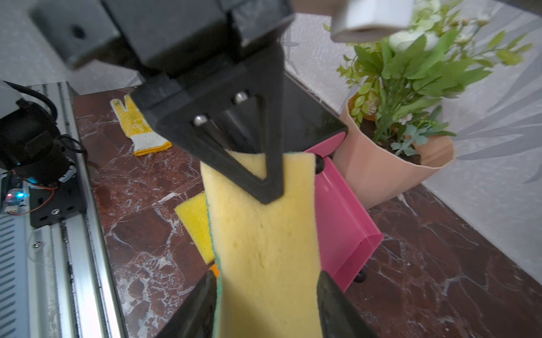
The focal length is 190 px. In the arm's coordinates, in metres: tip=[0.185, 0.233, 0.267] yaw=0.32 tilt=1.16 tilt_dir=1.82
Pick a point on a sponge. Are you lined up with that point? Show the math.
Sponge: at (264, 234)
Going straight down, the gripper lands at: (263, 283)
Error right in the image ≈ -0.001 m
Error up in the image ≈ 0.023 m
Image right, in the arm's axes = (cos(yaw), sin(yaw)) = (cos(0.32), sin(0.32)) = (0.949, 0.315)
Image up, in the arm's axes = (-sin(yaw), cos(yaw)) = (-0.315, 0.949)
Move = error right · image right + error up · image up = -0.001 · (0.949, 0.315) + 0.023 · (-0.315, 0.949) = (-0.008, 0.022) m
Target = tip + move = (0.185, 0.233) + (-0.008, 0.022) = (0.177, 0.255) m
Distance to move = √((-0.008)² + 0.022²) = 0.023 m
Lined up (within 0.02 m)? 0.023 ≥ 0.02, so no
